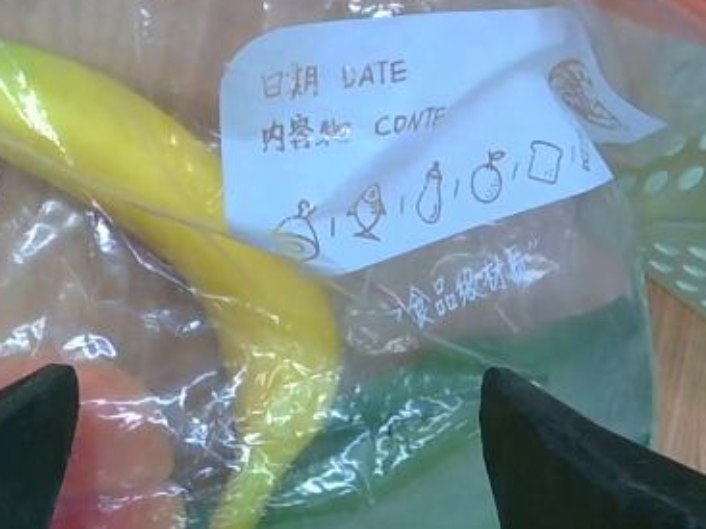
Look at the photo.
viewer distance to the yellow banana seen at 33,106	0.18 meters.
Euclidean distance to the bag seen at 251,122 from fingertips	0.05 meters.
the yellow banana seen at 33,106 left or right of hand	Left.
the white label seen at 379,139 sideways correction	Right 0.02 meters.
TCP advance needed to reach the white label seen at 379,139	0.04 meters.
